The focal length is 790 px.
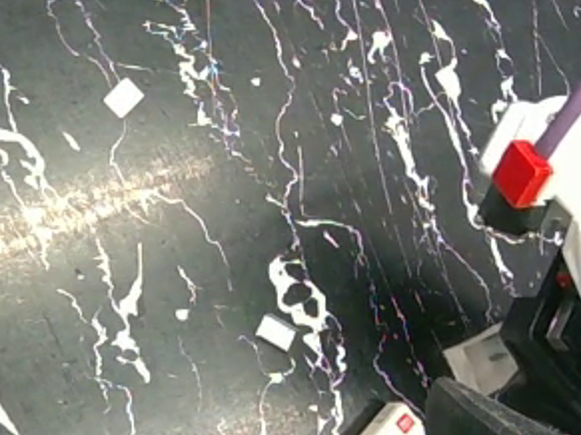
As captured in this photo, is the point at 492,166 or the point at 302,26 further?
the point at 302,26

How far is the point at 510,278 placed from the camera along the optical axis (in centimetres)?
46.3

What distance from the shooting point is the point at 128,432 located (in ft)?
1.132

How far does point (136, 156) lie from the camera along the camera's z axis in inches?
14.66

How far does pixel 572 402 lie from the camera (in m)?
0.347

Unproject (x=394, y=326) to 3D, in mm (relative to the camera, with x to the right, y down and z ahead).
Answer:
(55, 58, 421)

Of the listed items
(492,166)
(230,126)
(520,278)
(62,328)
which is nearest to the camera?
(492,166)

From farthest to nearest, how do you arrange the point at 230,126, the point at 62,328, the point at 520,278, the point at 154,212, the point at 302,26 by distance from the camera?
the point at 520,278
the point at 302,26
the point at 230,126
the point at 154,212
the point at 62,328

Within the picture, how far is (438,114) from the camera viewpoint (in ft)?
1.509

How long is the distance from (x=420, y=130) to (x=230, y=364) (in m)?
0.173

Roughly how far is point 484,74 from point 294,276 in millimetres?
177

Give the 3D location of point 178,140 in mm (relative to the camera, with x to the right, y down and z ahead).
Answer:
(-55, -37, 384)

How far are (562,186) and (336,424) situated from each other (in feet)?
0.549

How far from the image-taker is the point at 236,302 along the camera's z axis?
0.382 meters

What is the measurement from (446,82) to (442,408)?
1.143ft

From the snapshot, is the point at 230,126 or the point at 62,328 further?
the point at 230,126

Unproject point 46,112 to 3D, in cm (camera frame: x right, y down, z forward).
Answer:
(-11.2, -4.8, 35.6)

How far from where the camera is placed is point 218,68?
401 millimetres

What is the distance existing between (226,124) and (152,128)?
0.128ft

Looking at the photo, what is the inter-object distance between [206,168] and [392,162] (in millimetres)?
109

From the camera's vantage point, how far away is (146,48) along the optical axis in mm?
385

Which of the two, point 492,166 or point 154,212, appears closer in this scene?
point 492,166

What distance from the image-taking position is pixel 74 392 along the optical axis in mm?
338
